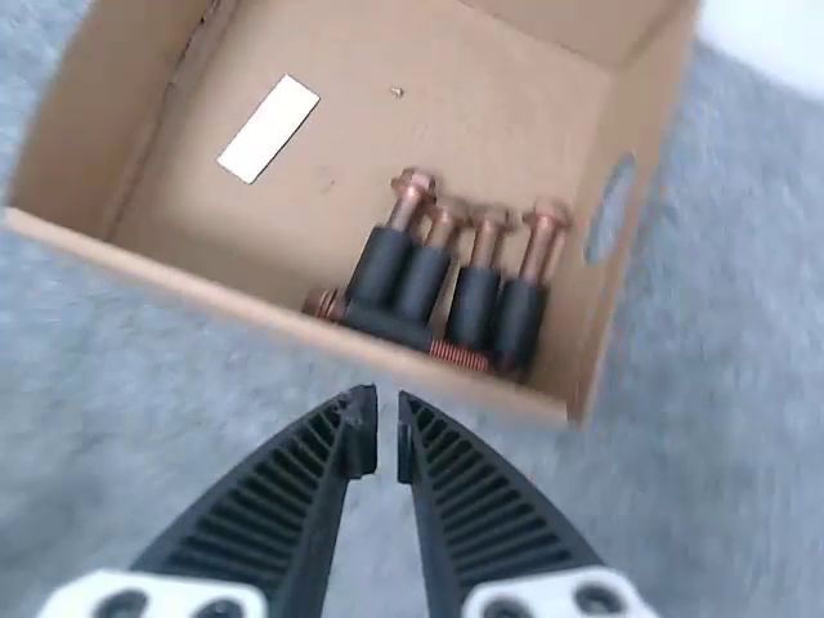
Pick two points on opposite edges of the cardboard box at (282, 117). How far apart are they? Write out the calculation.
True span ~ 19.9 cm
Edges: (64, 57), (637, 216)
Apparent span = sqrt((637 - 64)**2 + (216 - 57)**2) = 595 px
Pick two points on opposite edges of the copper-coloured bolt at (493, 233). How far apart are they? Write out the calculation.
True span ~ 2.7 cm
Edges: (492, 268), (494, 206)
Apparent span = sqrt((494 - 492)**2 + (268 - 206)**2) = 62 px
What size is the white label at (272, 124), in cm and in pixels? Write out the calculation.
True span ~ 5.0 cm
Edges: (234, 172), (303, 86)
Apparent span = sqrt((303 - 234)**2 + (172 - 86)**2) = 110 px
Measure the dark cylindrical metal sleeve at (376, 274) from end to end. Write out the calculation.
True span ~ 3.3 cm
Edges: (364, 303), (395, 230)
Apparent span = sqrt((395 - 364)**2 + (303 - 230)**2) = 79 px
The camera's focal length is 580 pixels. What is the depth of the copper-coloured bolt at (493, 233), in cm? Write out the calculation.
Depth = focal length * true span / apparent span = 580 * 2.7 / 62 = 25.3 cm
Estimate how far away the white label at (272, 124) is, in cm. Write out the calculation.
Depth = focal length * true span / apparent span = 580 * 5.0 / 110 = 26.4 cm
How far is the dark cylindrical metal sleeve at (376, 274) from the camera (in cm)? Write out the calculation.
Depth = focal length * true span / apparent span = 580 * 3.3 / 79 = 24.2 cm
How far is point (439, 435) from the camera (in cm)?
11.5
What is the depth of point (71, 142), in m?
0.198
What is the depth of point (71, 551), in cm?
22.1
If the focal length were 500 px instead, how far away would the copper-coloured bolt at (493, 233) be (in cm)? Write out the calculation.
Depth = focal length * true span / apparent span = 500 * 2.7 / 62 = 21.8 cm
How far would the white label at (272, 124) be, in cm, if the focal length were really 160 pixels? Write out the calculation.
Depth = focal length * true span / apparent span = 160 * 5.0 / 110 = 7.3 cm
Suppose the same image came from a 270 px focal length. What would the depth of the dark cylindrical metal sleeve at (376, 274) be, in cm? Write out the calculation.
Depth = focal length * true span / apparent span = 270 * 3.3 / 79 = 11.3 cm
